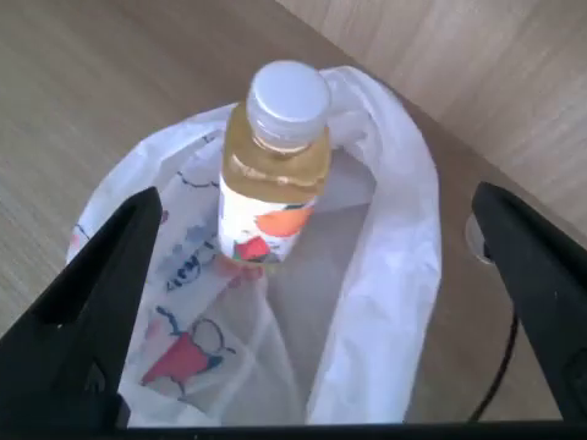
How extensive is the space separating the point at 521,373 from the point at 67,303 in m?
0.372

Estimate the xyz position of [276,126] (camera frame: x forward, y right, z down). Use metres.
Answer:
(0.183, -0.008, -0.044)

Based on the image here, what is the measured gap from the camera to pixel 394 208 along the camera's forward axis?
26.0 cm

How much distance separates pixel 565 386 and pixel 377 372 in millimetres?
154

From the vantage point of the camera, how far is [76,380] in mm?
67

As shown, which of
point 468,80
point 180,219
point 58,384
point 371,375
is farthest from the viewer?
point 468,80

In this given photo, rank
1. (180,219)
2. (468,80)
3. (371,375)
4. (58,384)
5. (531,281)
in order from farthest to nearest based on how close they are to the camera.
(468,80) > (180,219) > (371,375) > (531,281) > (58,384)

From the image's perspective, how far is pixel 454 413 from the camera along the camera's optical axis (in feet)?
1.031

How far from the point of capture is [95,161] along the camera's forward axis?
327 millimetres

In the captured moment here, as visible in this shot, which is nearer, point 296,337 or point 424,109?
point 296,337

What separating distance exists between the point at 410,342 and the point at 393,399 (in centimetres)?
3.4

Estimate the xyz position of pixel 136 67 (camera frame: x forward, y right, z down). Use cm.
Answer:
(37.2, -15.2, -14.7)

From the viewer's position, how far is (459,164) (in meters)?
0.420

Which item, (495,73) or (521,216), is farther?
(495,73)

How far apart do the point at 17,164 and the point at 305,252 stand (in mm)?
248

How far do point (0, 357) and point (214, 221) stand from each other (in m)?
0.255

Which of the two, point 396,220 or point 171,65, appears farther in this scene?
point 171,65

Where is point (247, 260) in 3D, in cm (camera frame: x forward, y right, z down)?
(30.6, -3.7, 3.2)

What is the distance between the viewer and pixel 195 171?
287mm

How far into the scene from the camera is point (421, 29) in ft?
1.201

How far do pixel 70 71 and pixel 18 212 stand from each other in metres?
0.145

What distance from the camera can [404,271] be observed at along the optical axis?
247 mm

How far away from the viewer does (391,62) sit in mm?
407
